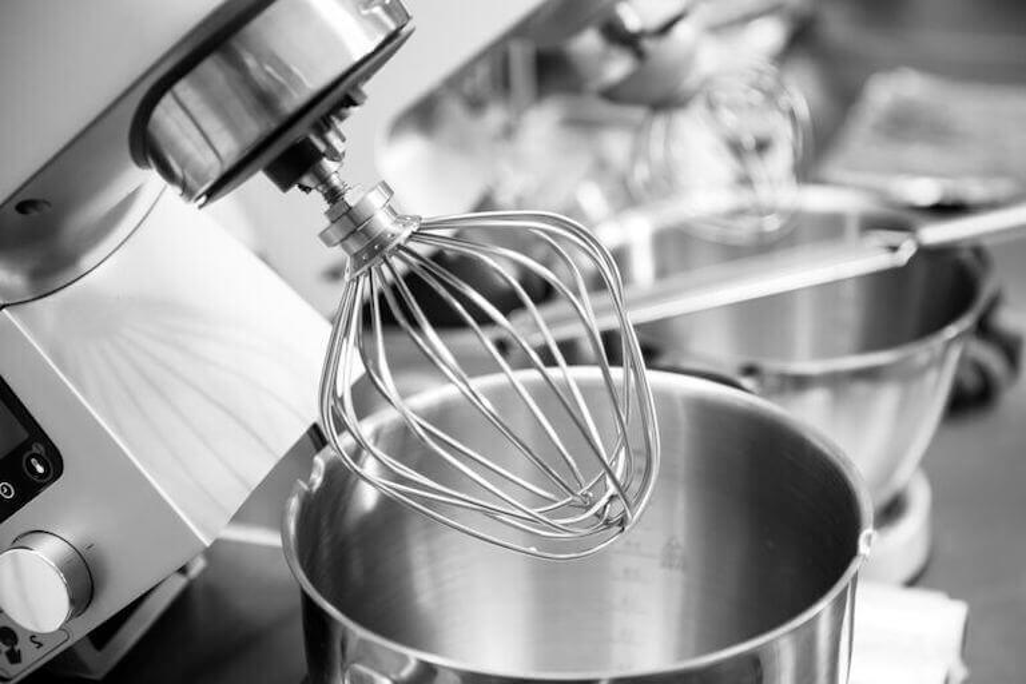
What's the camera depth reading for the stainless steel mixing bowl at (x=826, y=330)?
roughly 112.2 cm
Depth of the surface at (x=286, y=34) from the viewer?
roughly 68.8 cm
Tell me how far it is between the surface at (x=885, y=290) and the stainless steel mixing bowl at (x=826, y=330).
roughly 3.9 cm
